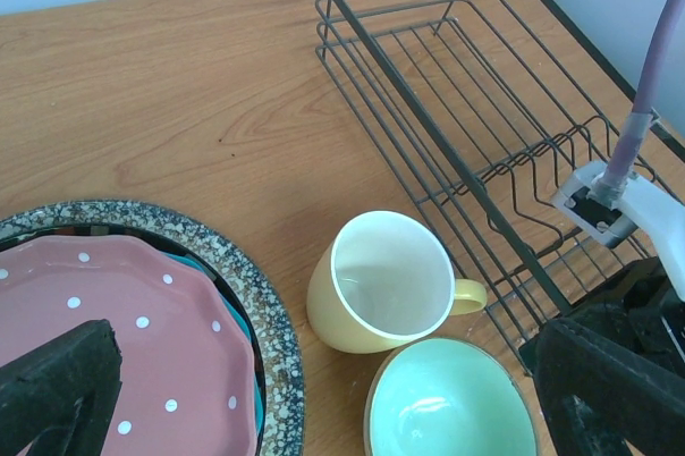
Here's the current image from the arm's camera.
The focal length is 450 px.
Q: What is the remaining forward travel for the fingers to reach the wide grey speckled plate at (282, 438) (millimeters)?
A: About 118 mm.
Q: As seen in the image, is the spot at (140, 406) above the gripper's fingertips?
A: No.
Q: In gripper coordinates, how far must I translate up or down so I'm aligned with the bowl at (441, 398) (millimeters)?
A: 197 mm down.
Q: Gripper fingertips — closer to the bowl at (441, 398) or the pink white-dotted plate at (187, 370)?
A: The pink white-dotted plate.
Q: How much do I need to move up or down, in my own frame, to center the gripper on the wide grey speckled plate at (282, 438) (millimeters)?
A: 196 mm down.
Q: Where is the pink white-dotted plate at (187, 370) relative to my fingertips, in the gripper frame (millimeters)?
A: 78 mm left, 132 mm down, 114 mm forward.
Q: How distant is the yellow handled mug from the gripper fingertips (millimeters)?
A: About 257 mm.
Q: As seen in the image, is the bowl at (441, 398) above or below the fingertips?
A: Below.
